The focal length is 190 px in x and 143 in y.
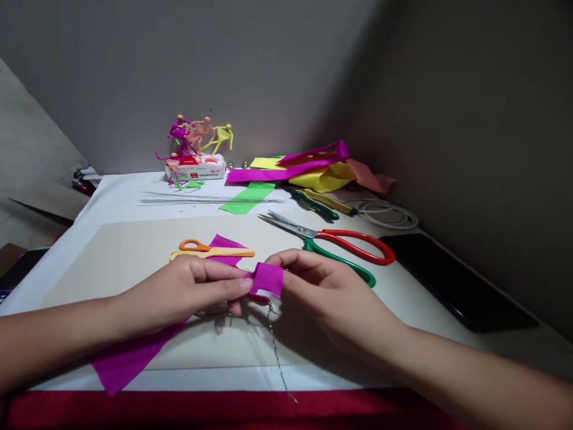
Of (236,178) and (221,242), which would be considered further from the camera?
(236,178)

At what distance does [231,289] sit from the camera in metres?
0.146

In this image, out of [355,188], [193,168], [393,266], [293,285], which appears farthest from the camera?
[355,188]

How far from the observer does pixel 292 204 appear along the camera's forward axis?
0.441 metres

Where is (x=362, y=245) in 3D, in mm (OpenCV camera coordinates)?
(113, 65, 344)

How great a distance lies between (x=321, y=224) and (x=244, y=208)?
0.160m

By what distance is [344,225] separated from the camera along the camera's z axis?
387 millimetres

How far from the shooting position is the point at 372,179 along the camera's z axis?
45.9 cm

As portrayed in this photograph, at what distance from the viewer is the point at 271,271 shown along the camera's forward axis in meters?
0.169

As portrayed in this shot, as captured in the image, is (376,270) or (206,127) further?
(206,127)

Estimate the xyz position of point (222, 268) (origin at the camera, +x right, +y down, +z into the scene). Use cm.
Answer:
(-5.9, 6.7, 16.5)

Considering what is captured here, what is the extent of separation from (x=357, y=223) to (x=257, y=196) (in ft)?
0.711

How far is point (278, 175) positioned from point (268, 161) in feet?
0.331

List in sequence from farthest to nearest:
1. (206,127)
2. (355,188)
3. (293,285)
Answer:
(355,188)
(206,127)
(293,285)

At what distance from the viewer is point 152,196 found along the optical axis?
407 millimetres

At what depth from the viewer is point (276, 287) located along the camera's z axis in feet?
0.542

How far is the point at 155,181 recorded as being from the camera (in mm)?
469

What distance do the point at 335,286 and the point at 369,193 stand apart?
390mm

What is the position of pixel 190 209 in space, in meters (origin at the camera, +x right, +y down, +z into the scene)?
(-0.212, -0.017, 0.378)

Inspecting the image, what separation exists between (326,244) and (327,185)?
0.219 metres

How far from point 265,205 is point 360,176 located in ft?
0.670

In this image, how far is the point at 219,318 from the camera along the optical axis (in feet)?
0.694

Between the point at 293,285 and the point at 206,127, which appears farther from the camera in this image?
the point at 206,127
